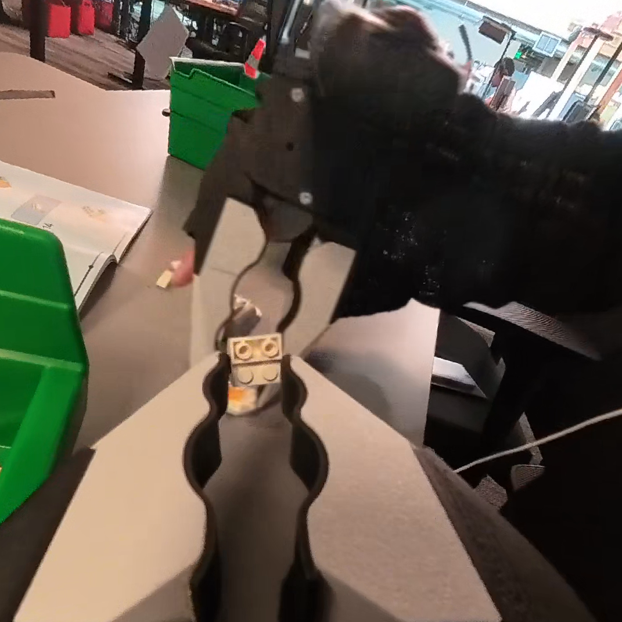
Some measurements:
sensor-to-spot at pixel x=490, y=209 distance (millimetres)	362
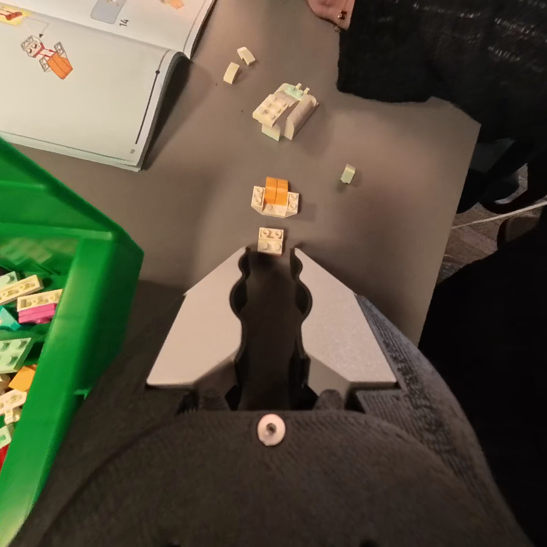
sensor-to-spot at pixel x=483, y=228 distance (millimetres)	1127
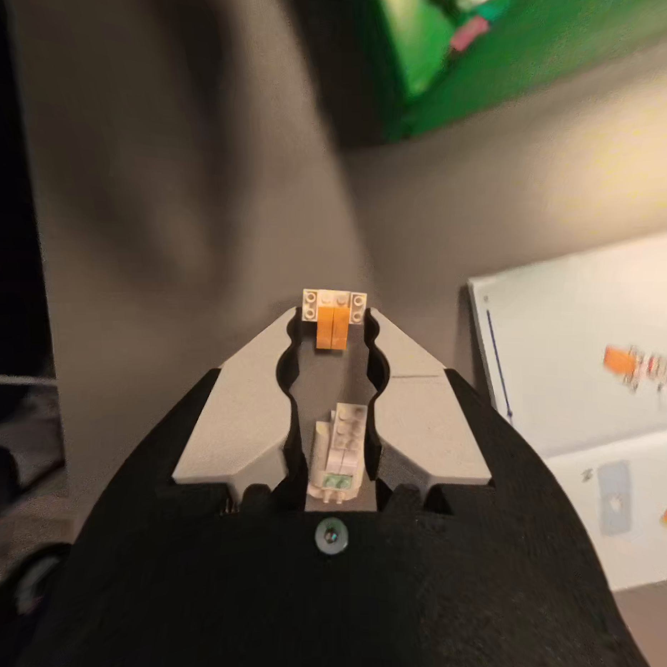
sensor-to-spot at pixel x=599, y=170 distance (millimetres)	152
